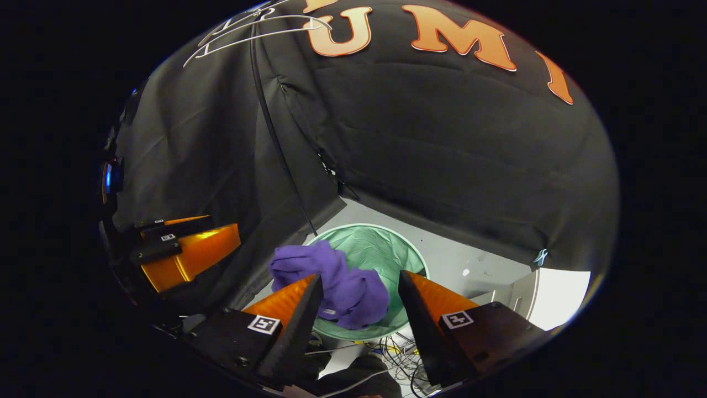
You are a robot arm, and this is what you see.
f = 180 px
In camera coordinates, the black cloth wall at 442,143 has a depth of 56.9 centimeters.
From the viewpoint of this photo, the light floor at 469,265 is 76.7 centimeters away.
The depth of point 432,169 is 67.2 centimeters.
